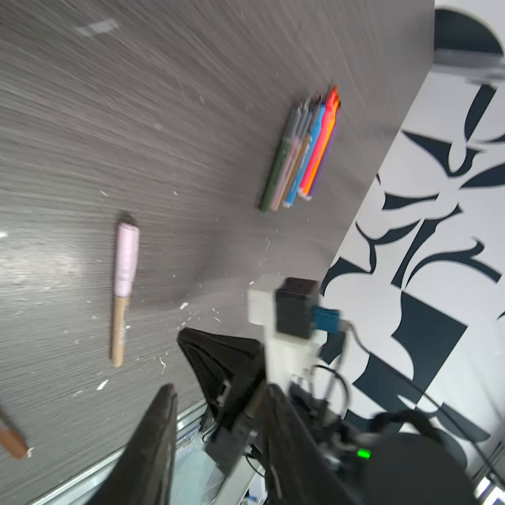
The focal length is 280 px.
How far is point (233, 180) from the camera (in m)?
0.283
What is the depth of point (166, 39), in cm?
17.5
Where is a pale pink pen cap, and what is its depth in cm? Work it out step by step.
Pixel: (127, 232)
Edge pixels: (124, 297), (128, 223)
Size in the image = √((128 - 124)² + (297 - 223)²) = 74 px
True size ≈ 5.9 cm
Distance = focal length · true size / size in the image = 280 · 5.9 / 74 = 22.3 cm
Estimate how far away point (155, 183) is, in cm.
21.6
